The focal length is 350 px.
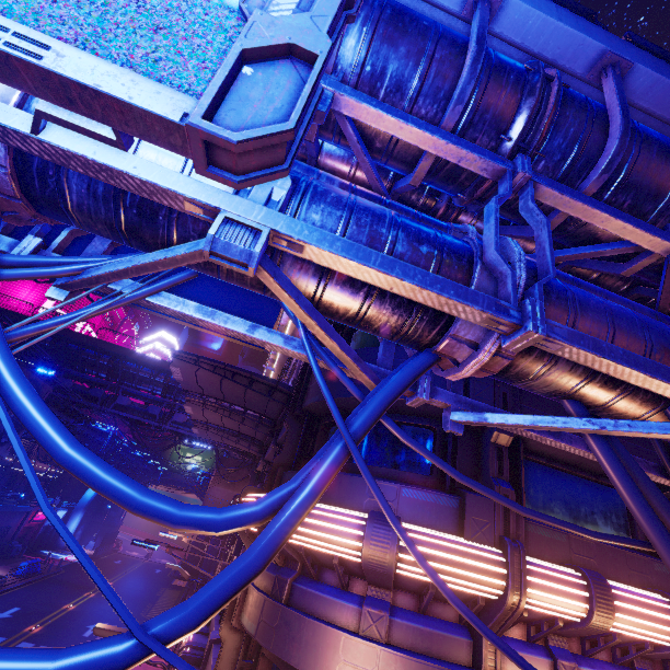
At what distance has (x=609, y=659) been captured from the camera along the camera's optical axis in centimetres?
643

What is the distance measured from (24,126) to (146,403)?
35.3 meters

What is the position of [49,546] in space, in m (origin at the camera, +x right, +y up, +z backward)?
(-37.87, -28.10, -46.88)

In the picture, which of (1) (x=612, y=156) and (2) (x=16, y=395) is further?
(1) (x=612, y=156)

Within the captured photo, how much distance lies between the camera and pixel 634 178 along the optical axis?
4408mm

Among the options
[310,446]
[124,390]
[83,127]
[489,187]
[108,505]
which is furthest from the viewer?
[108,505]

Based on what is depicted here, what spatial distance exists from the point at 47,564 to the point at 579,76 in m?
55.9

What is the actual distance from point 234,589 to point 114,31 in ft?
12.1

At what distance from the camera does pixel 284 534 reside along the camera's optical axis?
268 centimetres

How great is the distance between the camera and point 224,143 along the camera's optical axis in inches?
75.4

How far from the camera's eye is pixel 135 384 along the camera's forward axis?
32.1 m

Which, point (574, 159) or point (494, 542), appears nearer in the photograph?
point (574, 159)

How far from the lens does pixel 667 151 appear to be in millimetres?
4442

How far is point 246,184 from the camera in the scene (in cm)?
223

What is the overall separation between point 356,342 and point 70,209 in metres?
7.89

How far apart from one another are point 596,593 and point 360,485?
4139mm

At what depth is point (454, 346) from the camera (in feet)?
11.9

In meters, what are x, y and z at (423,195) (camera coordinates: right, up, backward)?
(1.53, 2.43, -6.07)

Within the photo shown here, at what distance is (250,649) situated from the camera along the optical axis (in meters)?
7.42

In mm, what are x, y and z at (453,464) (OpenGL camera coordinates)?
(2418, -2640, -7156)

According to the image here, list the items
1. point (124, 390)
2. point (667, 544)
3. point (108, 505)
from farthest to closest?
point (108, 505), point (124, 390), point (667, 544)

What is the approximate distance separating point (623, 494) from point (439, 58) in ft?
17.3

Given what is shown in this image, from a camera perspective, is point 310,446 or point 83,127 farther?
point 310,446
